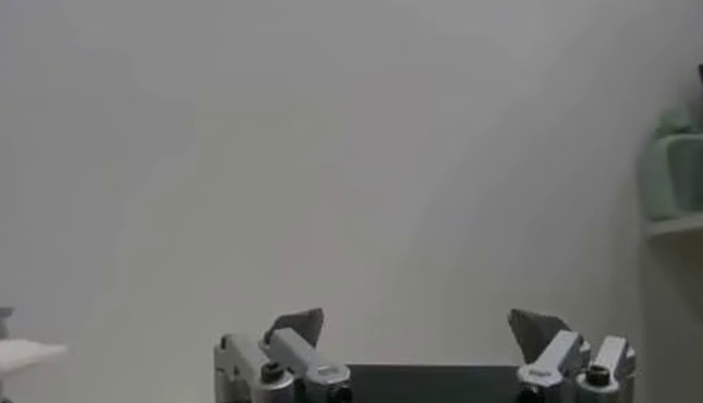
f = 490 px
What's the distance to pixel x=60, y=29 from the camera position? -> 70.6 cm.
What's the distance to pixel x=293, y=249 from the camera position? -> 69.4 cm.
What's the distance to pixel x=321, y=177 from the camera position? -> 71.2 cm.
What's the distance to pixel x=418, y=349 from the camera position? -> 69.1 cm.
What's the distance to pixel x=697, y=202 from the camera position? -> 71.3 cm.
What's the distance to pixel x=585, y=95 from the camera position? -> 77.8 cm.
